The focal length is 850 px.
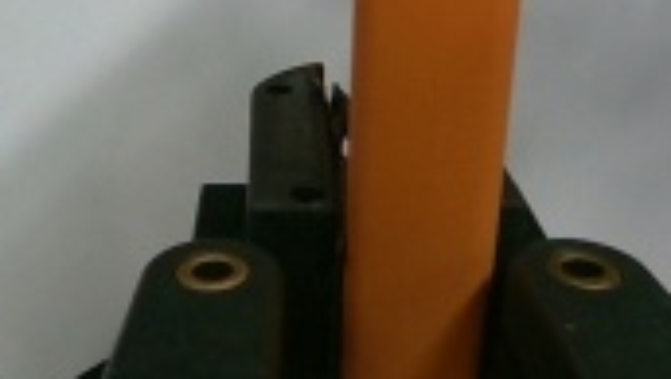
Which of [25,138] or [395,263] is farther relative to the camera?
[25,138]

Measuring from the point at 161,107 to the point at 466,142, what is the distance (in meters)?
0.19

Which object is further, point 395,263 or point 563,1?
point 563,1

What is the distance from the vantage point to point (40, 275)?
0.712ft

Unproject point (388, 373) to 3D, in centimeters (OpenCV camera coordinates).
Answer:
(0.5, 1.7, 8.4)

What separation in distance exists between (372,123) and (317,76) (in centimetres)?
5.8

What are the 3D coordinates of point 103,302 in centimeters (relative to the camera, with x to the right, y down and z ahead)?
(-5.9, 2.9, 21.5)

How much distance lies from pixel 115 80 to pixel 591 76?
0.15 meters

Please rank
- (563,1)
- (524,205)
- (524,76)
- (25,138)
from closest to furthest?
(524,205)
(25,138)
(524,76)
(563,1)

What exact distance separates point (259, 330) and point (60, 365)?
15.1cm

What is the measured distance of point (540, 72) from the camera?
0.902ft

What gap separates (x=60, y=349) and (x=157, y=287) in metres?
0.15

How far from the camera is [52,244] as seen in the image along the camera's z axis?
0.731ft

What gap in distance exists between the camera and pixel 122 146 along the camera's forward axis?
243mm

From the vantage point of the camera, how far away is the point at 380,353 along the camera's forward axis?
0.08 meters

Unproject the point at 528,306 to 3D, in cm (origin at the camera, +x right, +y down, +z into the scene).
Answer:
(1.6, 1.0, 7.5)

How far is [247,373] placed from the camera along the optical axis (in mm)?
64

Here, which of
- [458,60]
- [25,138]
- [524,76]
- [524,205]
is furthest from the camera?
[524,76]

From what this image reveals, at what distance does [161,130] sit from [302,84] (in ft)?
0.44

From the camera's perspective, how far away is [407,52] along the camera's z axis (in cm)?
7.2

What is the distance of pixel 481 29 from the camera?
7.1 cm

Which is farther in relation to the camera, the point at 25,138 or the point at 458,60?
the point at 25,138

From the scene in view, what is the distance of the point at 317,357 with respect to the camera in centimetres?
8.8
